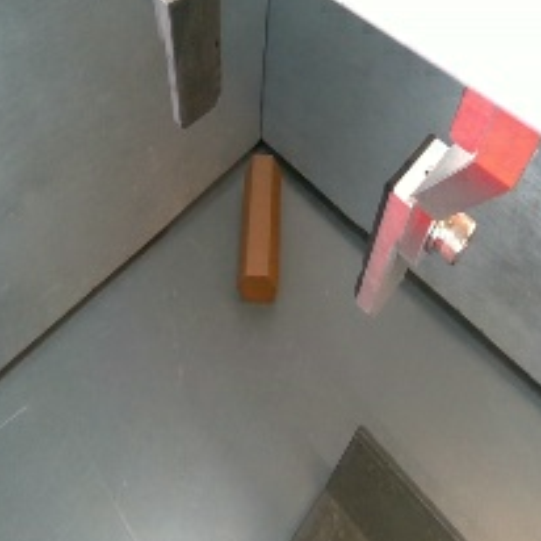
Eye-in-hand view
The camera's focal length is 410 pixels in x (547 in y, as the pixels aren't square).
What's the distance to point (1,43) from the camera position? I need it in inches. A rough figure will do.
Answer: 11
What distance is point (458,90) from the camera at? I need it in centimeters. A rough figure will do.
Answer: 33
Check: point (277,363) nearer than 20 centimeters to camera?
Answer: No.
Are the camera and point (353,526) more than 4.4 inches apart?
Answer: Yes.
